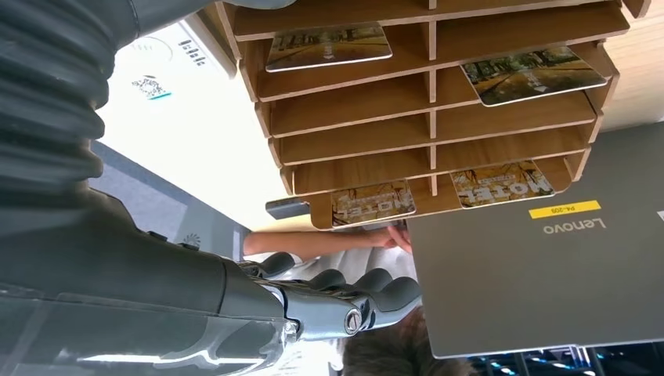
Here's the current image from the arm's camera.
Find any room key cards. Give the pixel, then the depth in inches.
(329, 46), 6.0 inches
